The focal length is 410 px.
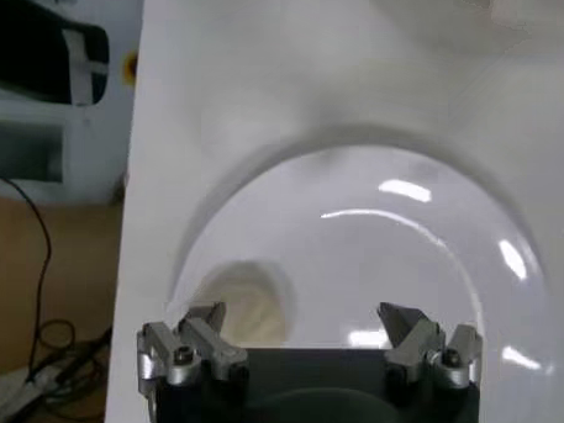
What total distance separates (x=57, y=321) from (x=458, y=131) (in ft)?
3.60

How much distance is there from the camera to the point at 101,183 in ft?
2.96

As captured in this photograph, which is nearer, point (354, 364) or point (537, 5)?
point (354, 364)

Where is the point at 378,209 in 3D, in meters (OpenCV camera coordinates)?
(0.083, -0.002, 0.348)

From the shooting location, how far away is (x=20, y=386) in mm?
1023

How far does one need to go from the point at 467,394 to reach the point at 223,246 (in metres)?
0.23

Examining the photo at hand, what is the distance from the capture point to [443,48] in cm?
35.9

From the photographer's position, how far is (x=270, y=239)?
34.7 centimetres

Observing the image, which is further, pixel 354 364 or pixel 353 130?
pixel 353 130

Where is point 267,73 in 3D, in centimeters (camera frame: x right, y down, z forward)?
(-1.3, -12.2, 35.7)

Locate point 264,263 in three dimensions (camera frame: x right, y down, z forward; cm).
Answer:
(-1.5, 4.5, 34.9)

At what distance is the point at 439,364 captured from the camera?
15.2 cm

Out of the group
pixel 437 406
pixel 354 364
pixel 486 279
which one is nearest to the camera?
pixel 437 406

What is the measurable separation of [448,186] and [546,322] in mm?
144

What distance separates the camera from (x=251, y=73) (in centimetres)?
35.7

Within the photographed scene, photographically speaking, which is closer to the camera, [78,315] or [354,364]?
[354,364]

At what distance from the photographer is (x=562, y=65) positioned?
35.9 centimetres

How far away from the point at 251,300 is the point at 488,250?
0.680ft

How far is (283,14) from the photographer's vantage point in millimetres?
358

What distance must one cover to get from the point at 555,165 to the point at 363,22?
21.4 centimetres

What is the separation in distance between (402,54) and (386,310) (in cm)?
24.6

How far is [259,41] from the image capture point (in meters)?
0.36

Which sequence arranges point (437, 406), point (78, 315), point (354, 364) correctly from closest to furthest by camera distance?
point (437, 406) → point (354, 364) → point (78, 315)
